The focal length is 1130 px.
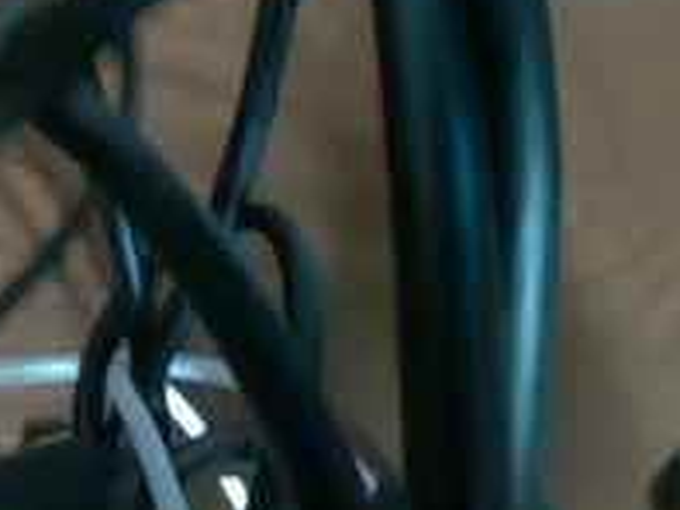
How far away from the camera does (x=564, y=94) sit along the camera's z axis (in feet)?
1.59

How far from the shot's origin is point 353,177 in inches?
14.25

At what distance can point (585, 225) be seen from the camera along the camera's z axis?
0.49 m

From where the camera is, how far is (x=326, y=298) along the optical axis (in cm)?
34.8

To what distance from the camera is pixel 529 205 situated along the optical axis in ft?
0.20

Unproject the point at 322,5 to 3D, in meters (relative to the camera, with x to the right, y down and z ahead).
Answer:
(-0.005, -0.080, 0.354)

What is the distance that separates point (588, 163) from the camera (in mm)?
501

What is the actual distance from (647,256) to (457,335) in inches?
19.77

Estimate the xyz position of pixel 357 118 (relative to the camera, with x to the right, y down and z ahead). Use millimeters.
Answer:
(6, -45, 365)

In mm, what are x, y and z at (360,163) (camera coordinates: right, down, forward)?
(7, -30, 366)

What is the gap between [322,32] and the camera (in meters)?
0.35

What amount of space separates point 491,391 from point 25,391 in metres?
0.22

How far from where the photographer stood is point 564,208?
47.9cm

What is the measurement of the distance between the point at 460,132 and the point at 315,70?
0.962 feet

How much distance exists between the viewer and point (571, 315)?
0.48 metres
